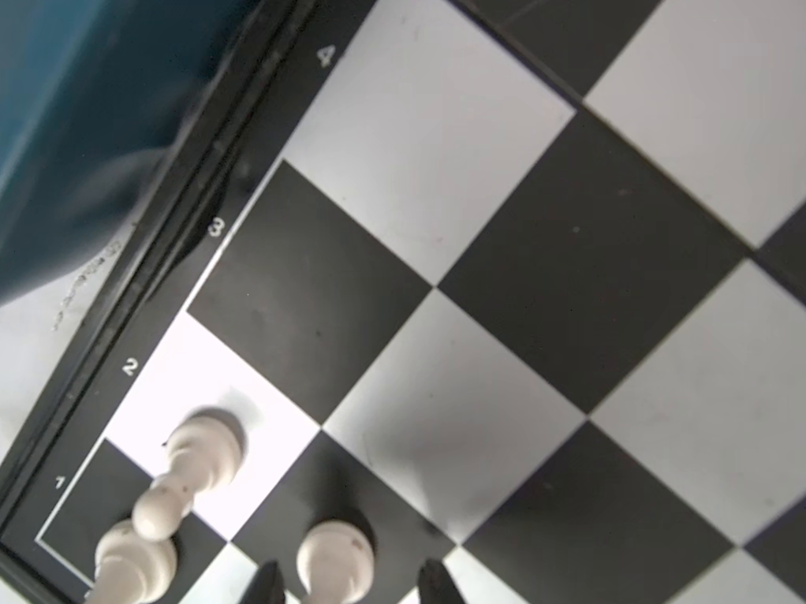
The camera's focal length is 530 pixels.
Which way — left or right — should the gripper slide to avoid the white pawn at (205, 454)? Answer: right
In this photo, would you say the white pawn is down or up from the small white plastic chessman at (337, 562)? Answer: up
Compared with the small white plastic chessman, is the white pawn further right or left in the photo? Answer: left
